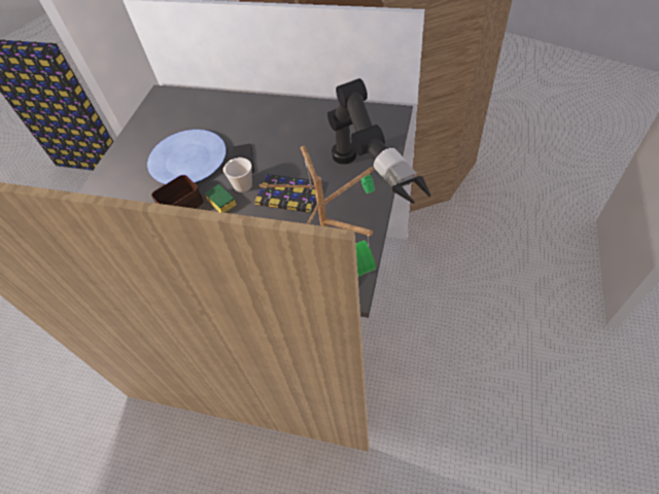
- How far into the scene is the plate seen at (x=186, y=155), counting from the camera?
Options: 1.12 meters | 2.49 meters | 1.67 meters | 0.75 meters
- 1.67 meters
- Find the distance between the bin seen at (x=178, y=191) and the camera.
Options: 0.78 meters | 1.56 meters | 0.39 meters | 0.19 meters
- 1.56 meters
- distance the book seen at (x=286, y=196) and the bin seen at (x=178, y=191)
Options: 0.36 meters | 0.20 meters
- 0.36 meters
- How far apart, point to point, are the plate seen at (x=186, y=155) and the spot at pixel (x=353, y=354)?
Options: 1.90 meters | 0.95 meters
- 0.95 meters
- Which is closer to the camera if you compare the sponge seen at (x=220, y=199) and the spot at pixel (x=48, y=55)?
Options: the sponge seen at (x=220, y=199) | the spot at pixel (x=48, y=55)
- the sponge seen at (x=220, y=199)
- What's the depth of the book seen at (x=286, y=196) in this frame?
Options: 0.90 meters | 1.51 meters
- 1.51 meters
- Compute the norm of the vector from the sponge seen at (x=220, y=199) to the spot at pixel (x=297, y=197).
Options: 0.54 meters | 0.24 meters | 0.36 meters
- 0.24 meters
